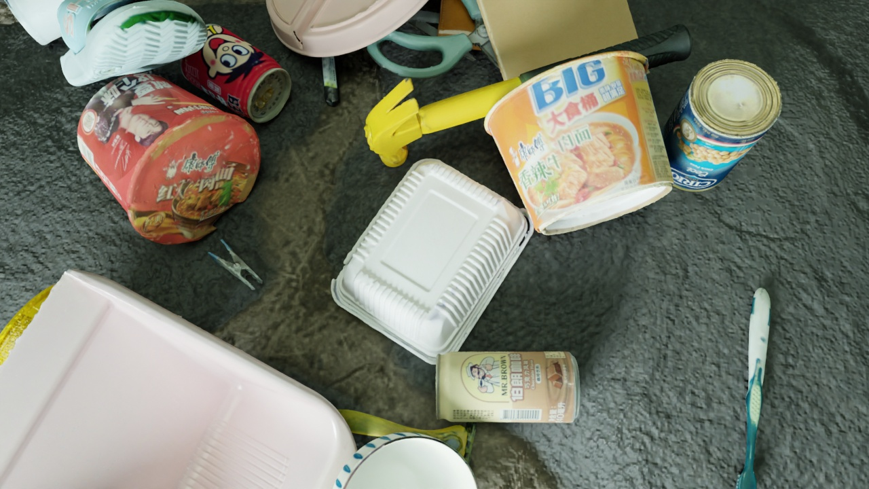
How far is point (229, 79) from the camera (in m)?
0.598
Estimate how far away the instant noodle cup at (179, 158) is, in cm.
57.6
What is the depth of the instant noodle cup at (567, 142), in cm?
54.4
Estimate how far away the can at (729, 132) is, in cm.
55.6
